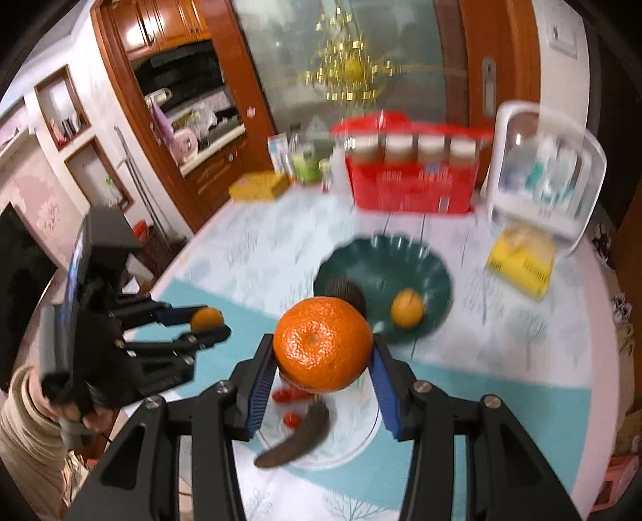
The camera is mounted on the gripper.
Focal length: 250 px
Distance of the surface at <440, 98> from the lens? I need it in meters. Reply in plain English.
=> The surface at <440, 98> is at a depth of 0.462 meters.
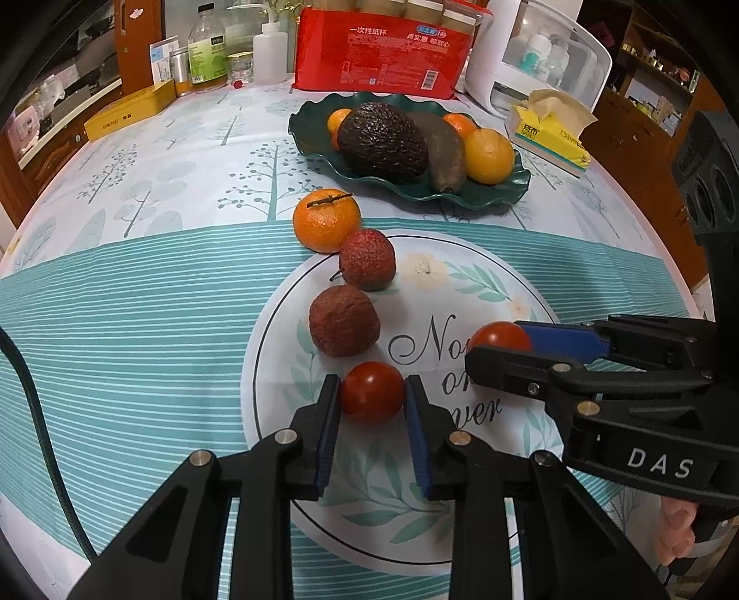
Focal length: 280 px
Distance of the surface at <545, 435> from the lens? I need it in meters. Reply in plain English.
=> The surface at <545, 435> is at a depth of 0.128 meters.
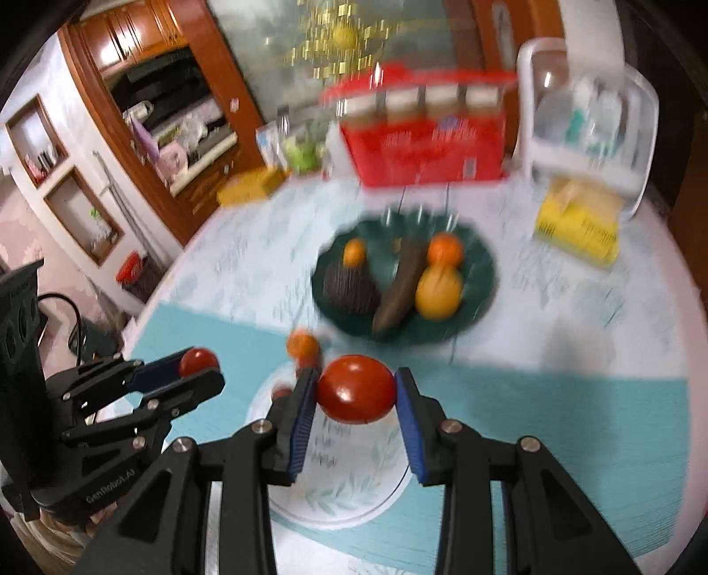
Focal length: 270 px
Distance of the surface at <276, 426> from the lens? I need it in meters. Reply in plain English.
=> The surface at <276, 426> is at a depth of 0.079 meters.
